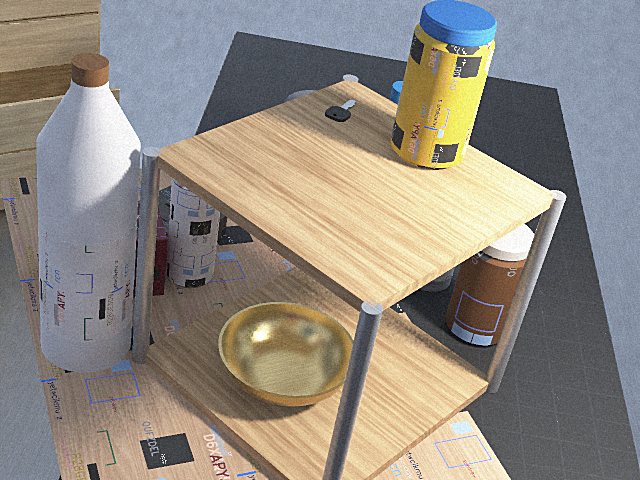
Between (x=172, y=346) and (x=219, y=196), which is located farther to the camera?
(x=172, y=346)

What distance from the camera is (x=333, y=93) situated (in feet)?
3.22

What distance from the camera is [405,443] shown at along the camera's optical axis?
93.7cm

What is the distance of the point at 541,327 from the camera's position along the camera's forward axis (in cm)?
112.5

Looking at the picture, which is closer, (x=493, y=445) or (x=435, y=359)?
(x=493, y=445)

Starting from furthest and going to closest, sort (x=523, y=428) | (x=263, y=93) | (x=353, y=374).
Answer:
1. (x=263, y=93)
2. (x=523, y=428)
3. (x=353, y=374)

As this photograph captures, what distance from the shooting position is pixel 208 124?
1.38 m

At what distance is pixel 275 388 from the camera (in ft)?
3.16

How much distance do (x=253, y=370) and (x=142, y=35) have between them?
270.7 centimetres

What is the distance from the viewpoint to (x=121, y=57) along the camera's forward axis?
131.36 inches

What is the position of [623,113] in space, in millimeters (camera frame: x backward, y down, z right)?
(-3560, -451, 1082)

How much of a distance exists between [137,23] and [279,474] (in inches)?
114.59

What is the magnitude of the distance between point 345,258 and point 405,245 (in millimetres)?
56

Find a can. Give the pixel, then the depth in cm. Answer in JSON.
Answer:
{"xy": [191, 238], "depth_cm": 104.4}

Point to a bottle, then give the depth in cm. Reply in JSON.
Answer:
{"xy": [87, 223], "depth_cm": 86.0}

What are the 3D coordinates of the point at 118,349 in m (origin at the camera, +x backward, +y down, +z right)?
(-0.970, 0.106, -0.196)

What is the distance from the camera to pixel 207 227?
1041 millimetres

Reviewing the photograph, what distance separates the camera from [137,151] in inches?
33.87

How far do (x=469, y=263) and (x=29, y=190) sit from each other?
53.1cm
